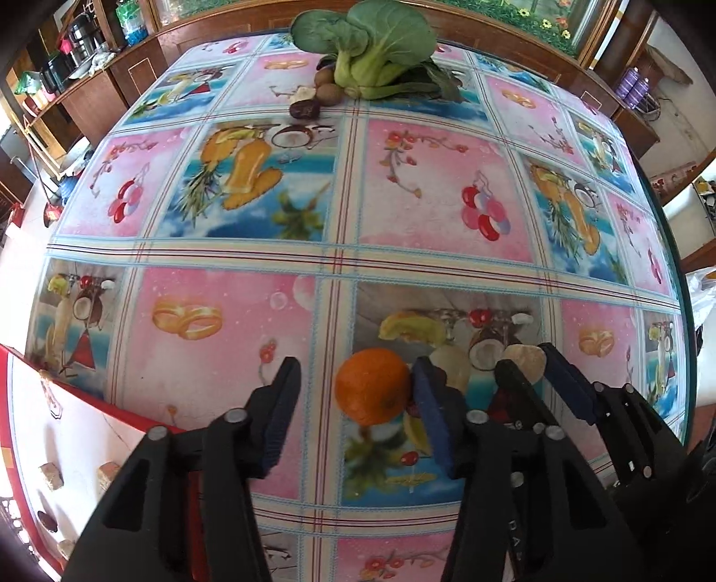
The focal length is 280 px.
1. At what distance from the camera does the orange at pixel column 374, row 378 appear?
About 109 mm
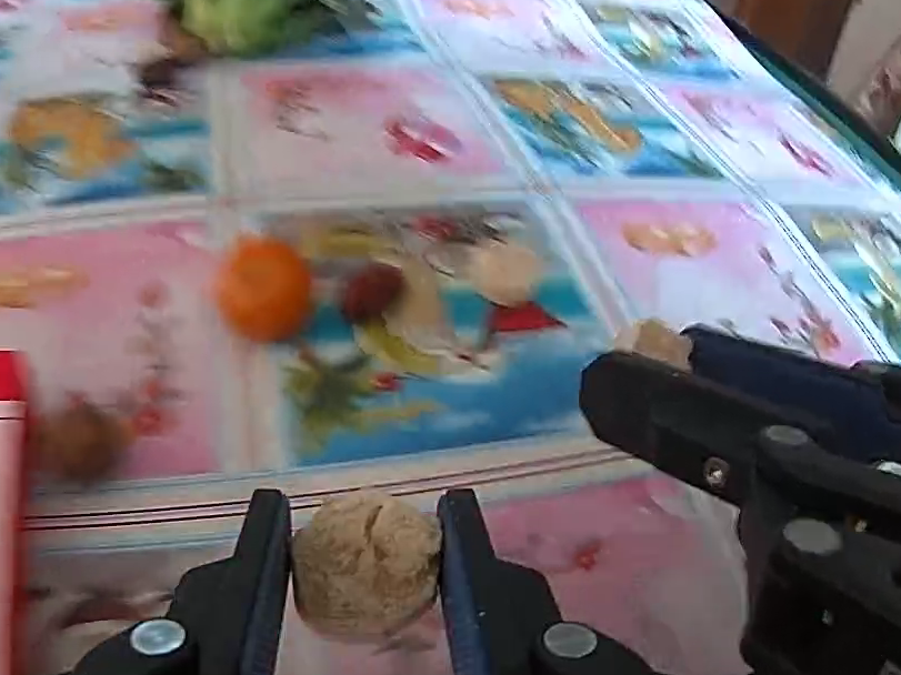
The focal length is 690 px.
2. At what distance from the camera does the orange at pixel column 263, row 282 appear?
About 211 mm
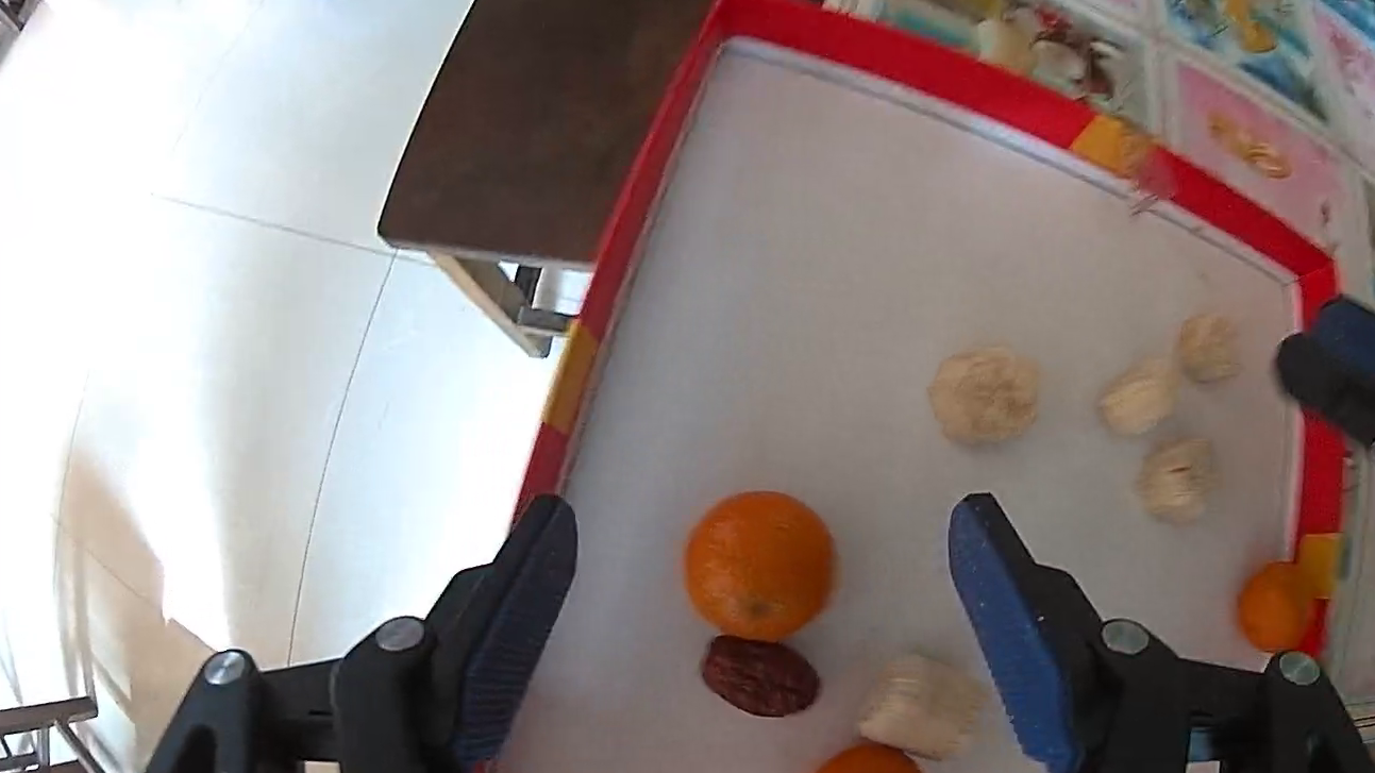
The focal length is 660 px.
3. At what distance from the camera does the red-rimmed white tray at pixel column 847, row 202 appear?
About 183 mm
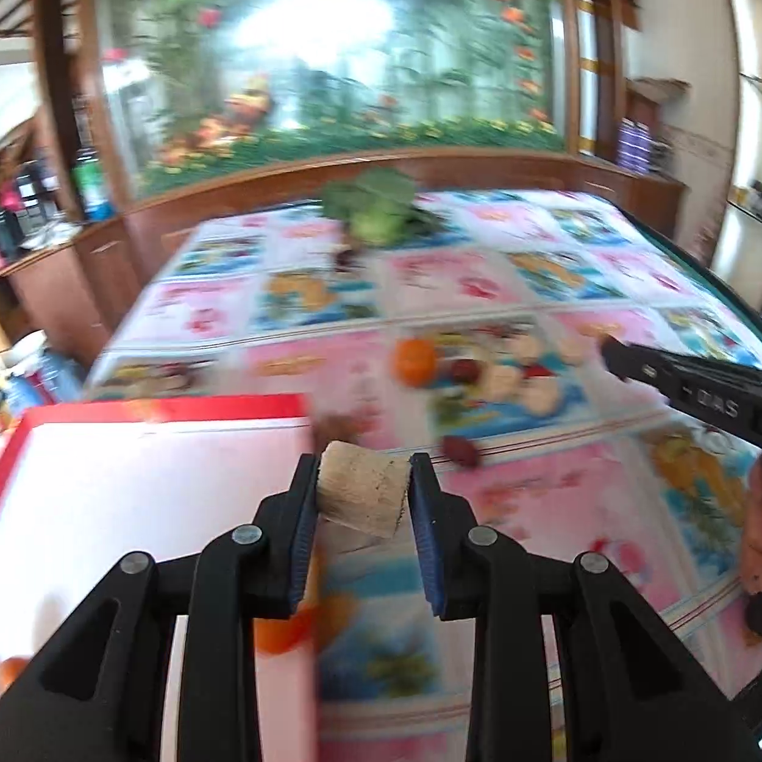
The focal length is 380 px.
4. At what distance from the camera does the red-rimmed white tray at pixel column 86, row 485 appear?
About 199 mm
